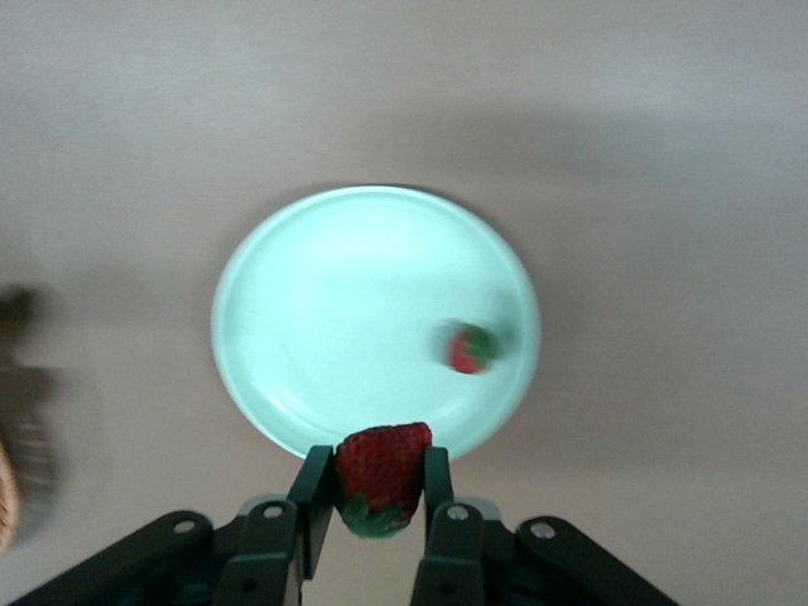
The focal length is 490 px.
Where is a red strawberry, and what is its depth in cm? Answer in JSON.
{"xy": [380, 460], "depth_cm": 14.4}
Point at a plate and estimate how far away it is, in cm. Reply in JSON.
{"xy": [344, 299], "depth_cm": 31.4}
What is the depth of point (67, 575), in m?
0.09
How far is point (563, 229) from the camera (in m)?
0.31
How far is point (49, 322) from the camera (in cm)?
32.0
